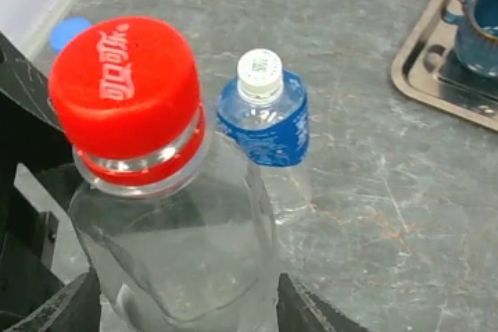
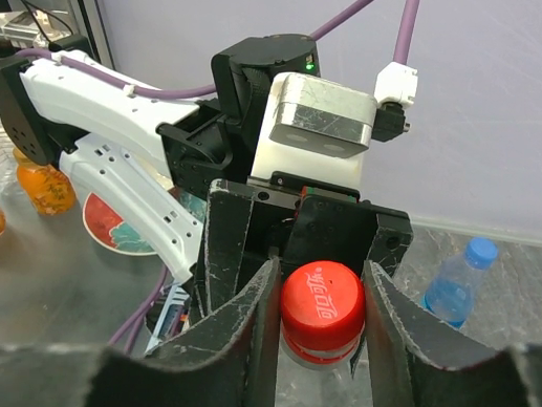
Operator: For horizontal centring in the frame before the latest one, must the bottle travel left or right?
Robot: right
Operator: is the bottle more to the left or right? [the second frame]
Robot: right
